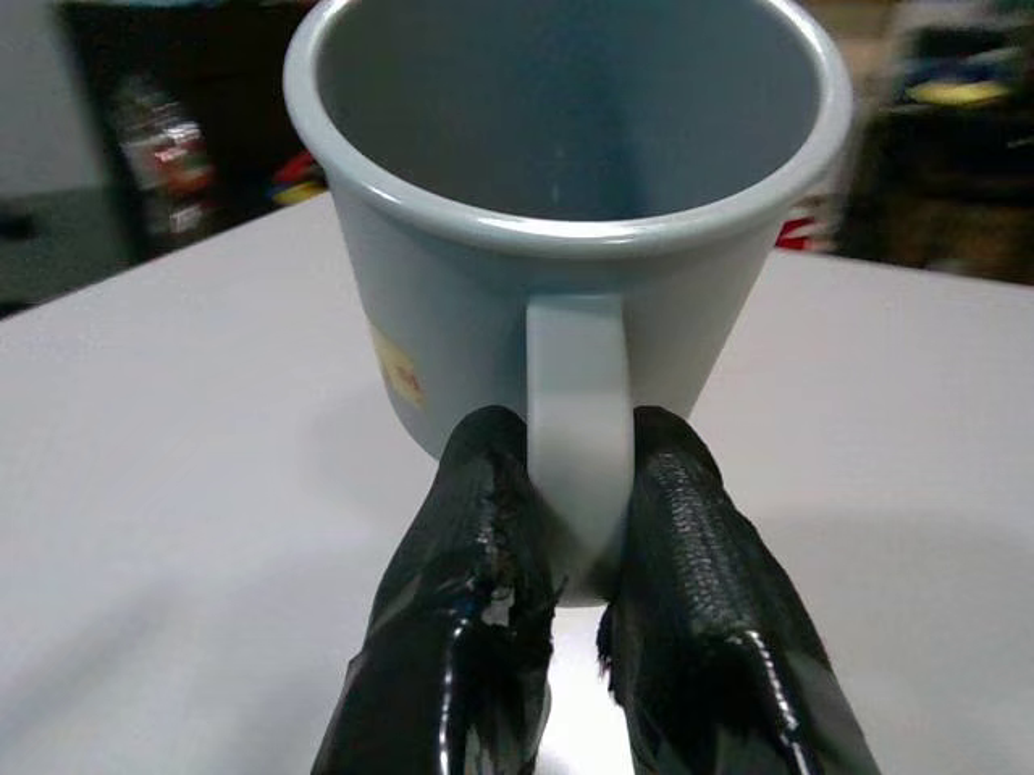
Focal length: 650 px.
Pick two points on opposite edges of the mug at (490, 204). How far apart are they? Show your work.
Real span ≈ 7.7 cm
Endpoints: (287, 99), (729, 328)
Span in pixels = √((729 − 287)² + (328 − 99)²) = 498 px
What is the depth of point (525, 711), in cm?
6.5
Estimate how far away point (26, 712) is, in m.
0.226
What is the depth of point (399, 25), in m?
0.115
